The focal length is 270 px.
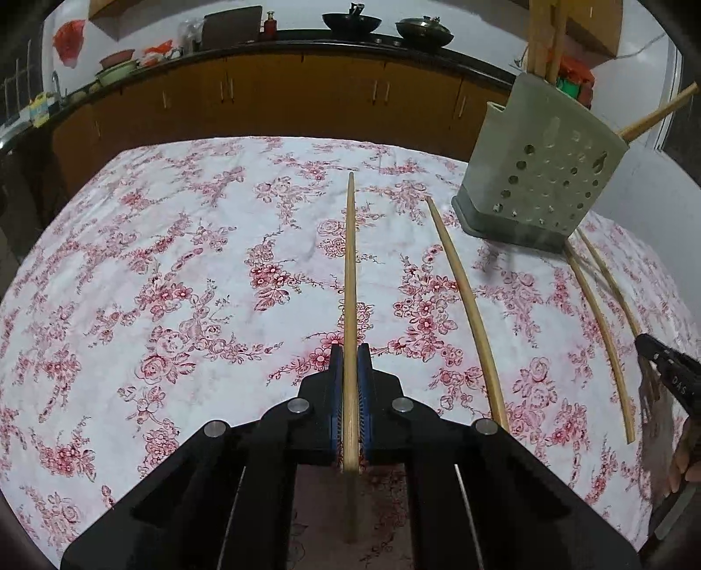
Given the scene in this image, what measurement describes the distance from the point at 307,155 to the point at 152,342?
0.234 meters

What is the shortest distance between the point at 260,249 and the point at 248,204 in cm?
5.6

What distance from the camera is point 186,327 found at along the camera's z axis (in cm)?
12.9

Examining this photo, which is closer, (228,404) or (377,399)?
(377,399)

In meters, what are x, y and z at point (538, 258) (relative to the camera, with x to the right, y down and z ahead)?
(0.175, -0.024, 0.206)

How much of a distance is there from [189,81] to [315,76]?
67.4 cm

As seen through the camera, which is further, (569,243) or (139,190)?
(569,243)

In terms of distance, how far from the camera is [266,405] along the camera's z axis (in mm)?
110

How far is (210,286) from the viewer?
0.484ft

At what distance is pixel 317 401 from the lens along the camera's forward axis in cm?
7.9

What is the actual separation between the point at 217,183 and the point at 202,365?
0.175m

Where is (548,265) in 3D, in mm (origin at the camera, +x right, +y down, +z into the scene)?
(186, -18, 203)

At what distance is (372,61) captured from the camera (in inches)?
35.83

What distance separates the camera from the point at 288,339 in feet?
0.439

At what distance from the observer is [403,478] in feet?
0.314

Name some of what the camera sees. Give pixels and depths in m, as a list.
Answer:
- wooden chopstick (349, 272): 0.165 m
- grey perforated utensil holder (541, 176): 0.158 m

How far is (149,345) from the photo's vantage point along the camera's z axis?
0.383 ft

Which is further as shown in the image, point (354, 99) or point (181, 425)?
point (354, 99)
